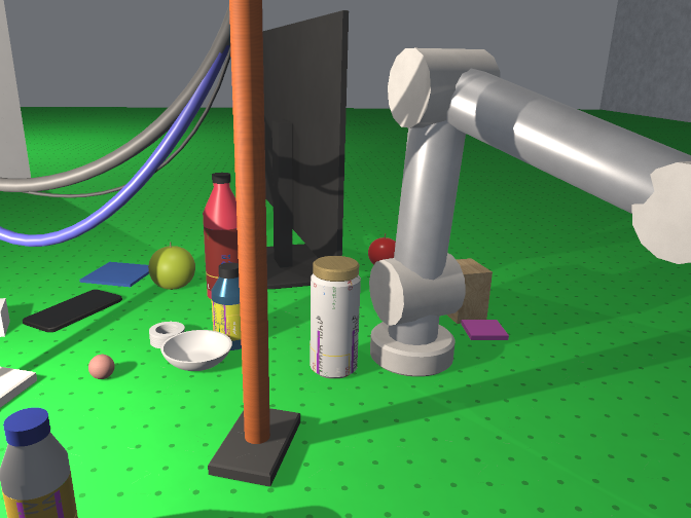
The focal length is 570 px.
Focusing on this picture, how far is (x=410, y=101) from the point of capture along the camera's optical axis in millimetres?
630

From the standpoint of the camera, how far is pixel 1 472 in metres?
0.402

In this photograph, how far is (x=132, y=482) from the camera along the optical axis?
53.1cm

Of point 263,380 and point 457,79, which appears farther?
point 457,79

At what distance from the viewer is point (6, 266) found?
3.508 ft

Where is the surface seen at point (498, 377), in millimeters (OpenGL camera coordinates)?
(196, -153, -743)

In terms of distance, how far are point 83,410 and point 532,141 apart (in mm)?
569

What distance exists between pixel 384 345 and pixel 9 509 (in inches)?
17.94

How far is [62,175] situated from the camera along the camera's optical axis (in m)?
0.526

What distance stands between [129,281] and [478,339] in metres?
0.612

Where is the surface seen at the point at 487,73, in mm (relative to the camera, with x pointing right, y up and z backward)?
(152, 199, -619)

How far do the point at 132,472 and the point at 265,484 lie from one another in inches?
5.28

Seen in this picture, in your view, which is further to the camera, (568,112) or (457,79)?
(457,79)

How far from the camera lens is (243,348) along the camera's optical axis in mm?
540

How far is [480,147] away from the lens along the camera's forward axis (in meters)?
2.808

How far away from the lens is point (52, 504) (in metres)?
0.412

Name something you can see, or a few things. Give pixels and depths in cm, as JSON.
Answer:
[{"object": "ball", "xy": [101, 366], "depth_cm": 68.5}, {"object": "bowl", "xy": [196, 349], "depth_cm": 77.1}, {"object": "bottle", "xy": [219, 228], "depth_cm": 90.2}, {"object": "tile", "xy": [117, 274], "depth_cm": 103.0}]

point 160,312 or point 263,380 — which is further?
point 160,312
